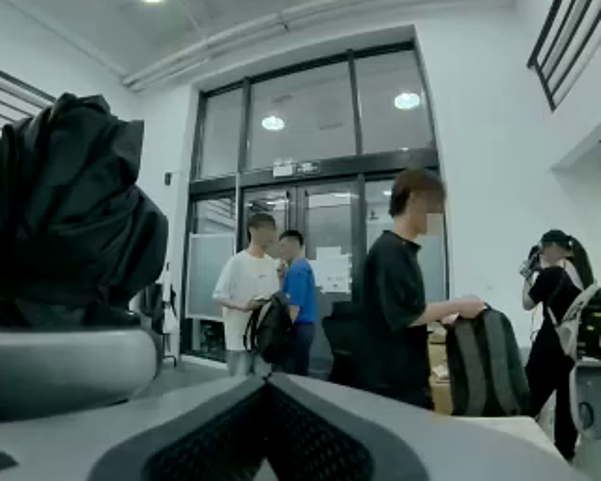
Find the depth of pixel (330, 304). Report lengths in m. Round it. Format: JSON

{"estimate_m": 3.3}

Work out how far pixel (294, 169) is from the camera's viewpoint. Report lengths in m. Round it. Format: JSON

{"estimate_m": 3.5}

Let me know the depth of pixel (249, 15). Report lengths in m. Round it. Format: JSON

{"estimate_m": 3.7}

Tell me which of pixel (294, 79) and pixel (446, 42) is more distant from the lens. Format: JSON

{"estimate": "pixel (294, 79)"}

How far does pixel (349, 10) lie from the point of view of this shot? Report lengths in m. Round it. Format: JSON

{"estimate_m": 3.1}

